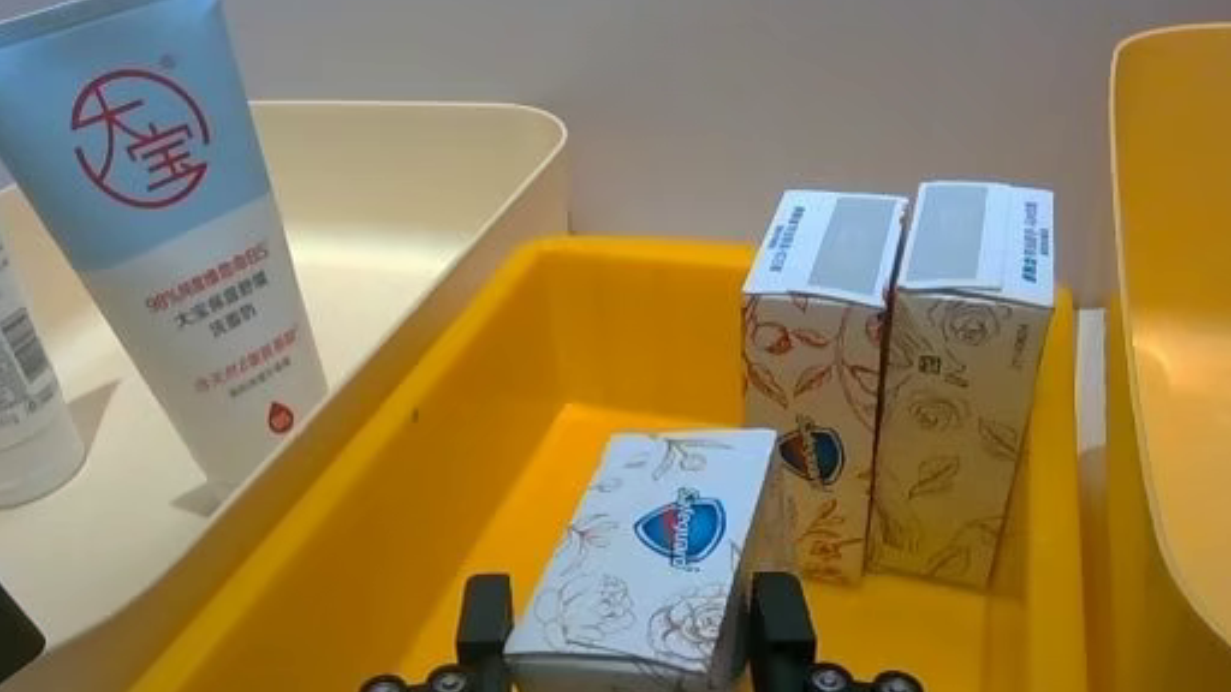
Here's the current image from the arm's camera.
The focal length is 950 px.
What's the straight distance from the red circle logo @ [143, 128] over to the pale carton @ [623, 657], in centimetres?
Around 21.0 cm.
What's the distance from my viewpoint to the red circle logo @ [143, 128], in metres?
Around 0.266 m.
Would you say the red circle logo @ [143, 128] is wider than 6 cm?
No.
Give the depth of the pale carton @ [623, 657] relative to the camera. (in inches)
Around 6.1 in.
